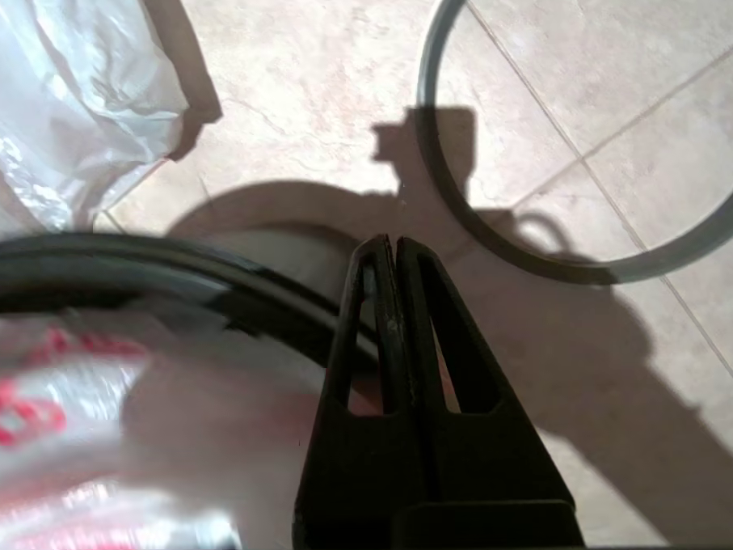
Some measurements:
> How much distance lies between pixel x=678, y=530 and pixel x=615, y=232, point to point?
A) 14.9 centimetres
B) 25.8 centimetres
B) 25.8 centimetres
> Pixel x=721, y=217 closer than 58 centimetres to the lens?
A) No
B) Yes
B) Yes
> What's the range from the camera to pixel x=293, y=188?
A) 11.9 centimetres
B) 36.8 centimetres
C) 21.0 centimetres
B) 36.8 centimetres
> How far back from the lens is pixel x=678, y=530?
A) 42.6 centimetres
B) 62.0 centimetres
A) 42.6 centimetres
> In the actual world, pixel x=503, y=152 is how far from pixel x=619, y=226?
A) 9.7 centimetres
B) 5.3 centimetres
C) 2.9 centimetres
A) 9.7 centimetres
